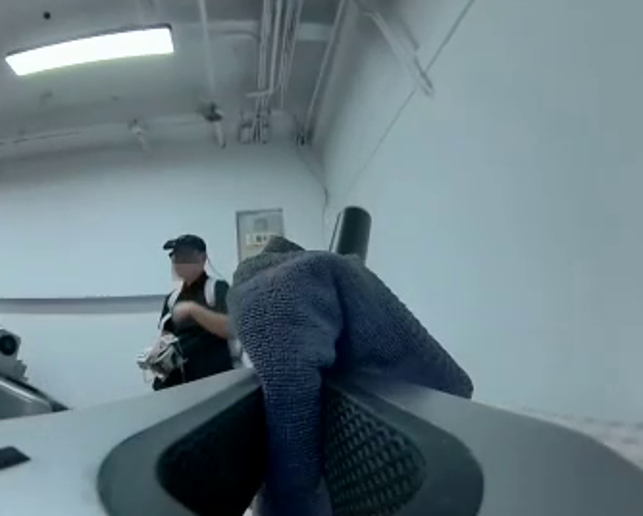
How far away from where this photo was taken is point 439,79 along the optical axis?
1134 millimetres

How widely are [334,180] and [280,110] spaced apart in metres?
0.890

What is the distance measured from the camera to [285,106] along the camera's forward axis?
8.593ft

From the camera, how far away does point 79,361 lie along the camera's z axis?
86.29 inches

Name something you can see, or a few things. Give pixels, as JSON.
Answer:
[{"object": "dark blue cloth", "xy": [328, 324]}]

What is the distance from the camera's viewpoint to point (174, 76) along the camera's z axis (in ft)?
6.954

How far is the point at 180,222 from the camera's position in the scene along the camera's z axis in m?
2.600

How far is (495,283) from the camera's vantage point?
103.0 centimetres

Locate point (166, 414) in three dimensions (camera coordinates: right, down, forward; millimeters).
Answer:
(-39, 42, 66)

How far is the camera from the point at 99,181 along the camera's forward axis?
243.7cm

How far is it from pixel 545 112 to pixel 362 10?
1.372 meters

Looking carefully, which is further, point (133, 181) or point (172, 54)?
point (133, 181)

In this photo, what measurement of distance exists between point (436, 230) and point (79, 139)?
3385 millimetres

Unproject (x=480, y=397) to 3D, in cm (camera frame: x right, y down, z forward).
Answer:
(67.7, 60.0, 112.8)

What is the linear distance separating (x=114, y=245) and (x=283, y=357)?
3044 mm

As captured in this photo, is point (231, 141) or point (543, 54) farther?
point (231, 141)

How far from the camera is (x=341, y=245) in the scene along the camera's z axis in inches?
12.76
